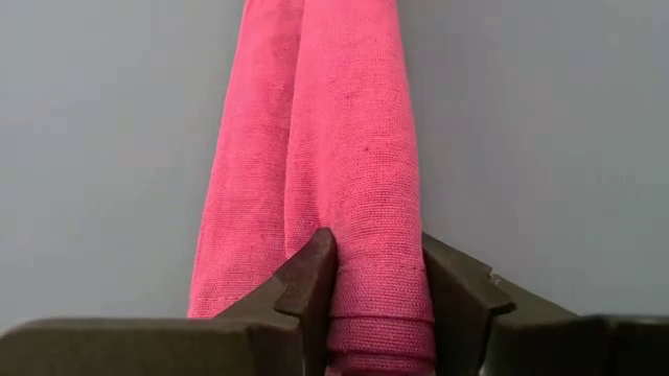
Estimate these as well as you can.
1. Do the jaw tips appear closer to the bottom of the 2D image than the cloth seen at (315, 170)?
Yes.
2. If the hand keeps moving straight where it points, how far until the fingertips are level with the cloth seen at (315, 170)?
Still 1 cm.
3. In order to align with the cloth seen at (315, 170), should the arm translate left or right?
I'd say left.
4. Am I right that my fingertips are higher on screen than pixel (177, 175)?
No.
